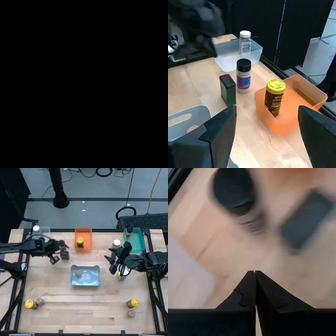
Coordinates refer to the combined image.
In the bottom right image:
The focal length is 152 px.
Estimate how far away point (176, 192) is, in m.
0.280
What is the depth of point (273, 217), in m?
0.229
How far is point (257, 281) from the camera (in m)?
0.086
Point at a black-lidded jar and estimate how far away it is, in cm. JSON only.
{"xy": [236, 196], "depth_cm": 12.8}
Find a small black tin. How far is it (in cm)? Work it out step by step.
Position in the image: (307, 212)
Endpoints: (287, 243), (324, 196)
Span in the image = √((324 - 287)² + (243 - 196)²) = 60 px
Actual span ≈ 5.3 cm
Distance = focal length · actual span / span in the image = 152 · 5.3 / 60 = 13.4 cm
